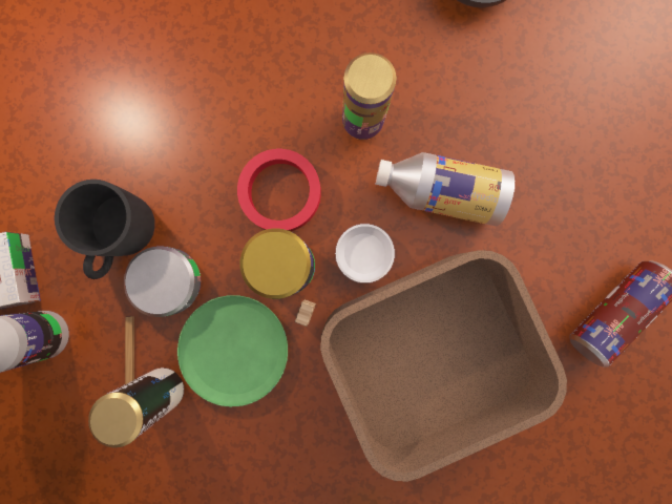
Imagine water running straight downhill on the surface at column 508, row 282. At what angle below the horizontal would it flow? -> 90 degrees
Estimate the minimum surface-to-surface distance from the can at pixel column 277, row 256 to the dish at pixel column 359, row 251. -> 3 cm
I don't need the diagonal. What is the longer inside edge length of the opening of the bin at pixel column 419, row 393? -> 22 cm
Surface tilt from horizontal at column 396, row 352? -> 0 degrees
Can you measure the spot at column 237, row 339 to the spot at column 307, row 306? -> 11 cm
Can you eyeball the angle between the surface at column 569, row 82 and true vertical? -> 90 degrees
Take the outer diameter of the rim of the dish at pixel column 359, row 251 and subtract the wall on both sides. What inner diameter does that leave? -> 7 cm
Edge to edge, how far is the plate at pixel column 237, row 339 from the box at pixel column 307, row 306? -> 2 cm
